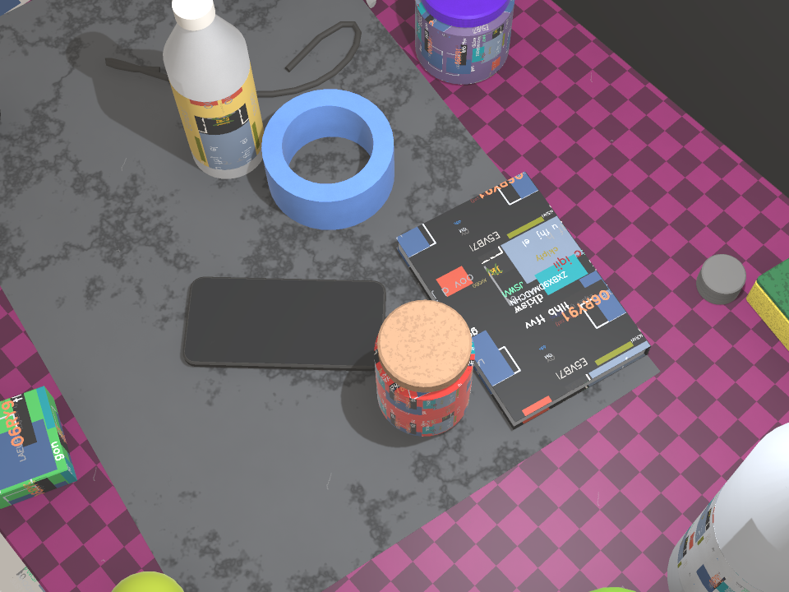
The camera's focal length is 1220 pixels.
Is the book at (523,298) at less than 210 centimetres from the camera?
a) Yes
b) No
a)

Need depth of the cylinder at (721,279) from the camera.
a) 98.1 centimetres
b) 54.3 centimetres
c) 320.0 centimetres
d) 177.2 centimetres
a)

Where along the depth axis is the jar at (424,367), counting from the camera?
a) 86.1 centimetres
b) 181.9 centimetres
a)

